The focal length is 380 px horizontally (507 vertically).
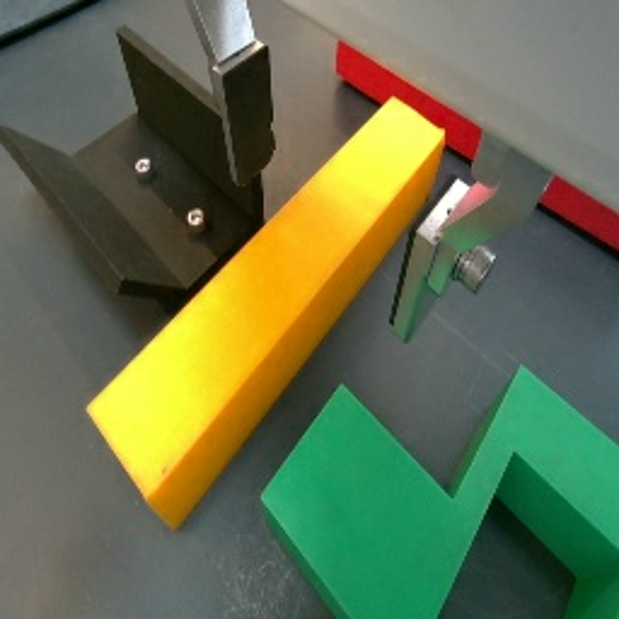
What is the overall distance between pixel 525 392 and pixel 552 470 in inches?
0.90

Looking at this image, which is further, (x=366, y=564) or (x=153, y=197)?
(x=153, y=197)

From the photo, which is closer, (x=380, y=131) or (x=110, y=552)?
(x=110, y=552)

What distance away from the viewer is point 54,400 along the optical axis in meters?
0.175

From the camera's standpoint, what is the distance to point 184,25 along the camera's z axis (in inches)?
12.90

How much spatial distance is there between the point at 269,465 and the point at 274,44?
26.4 cm

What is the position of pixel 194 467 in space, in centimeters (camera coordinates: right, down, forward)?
(-4.0, 4.4, 13.8)

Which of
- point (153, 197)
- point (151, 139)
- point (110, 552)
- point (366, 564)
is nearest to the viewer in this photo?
point (366, 564)

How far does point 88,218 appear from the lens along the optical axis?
0.600 ft

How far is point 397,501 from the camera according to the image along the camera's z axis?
12.9cm

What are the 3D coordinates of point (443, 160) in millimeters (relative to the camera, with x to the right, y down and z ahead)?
(95, -75, 252)

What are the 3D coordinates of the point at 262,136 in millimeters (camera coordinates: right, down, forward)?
(-17, -55, 160)

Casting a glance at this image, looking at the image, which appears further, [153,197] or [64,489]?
[153,197]

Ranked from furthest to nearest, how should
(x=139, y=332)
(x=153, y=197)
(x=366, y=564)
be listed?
1. (x=153, y=197)
2. (x=139, y=332)
3. (x=366, y=564)

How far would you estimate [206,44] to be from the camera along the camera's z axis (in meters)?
0.133

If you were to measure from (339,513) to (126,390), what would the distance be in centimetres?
8.3

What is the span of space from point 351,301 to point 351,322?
1.0cm

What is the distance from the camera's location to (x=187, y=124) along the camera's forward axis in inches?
8.56

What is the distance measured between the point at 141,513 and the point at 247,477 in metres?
0.044

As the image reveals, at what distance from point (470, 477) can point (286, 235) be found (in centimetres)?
10.4

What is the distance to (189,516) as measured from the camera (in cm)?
15.4

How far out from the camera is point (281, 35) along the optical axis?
1.055 ft

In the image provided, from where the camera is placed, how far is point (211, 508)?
0.156 m
